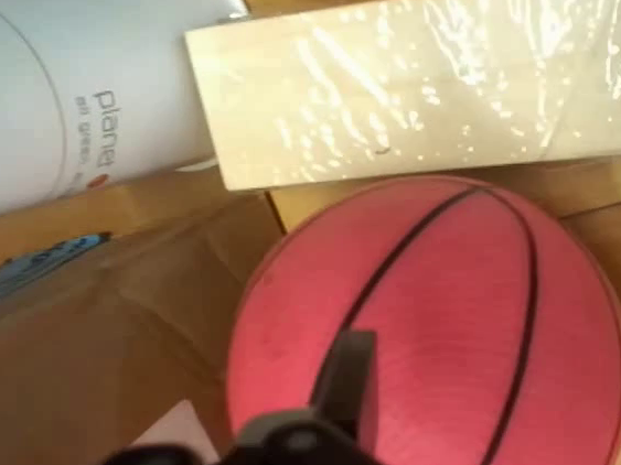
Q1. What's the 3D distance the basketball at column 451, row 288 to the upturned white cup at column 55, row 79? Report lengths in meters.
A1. Approx. 0.123 m

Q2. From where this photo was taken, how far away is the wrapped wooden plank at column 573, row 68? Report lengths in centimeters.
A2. Approx. 21.6 cm

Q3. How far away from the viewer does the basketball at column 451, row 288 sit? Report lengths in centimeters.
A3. Approx. 20.7 cm

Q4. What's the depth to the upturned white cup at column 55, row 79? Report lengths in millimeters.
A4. Approx. 238 mm

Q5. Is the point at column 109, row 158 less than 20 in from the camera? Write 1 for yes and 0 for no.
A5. 1

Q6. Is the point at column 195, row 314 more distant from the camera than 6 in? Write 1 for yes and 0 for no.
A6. 1

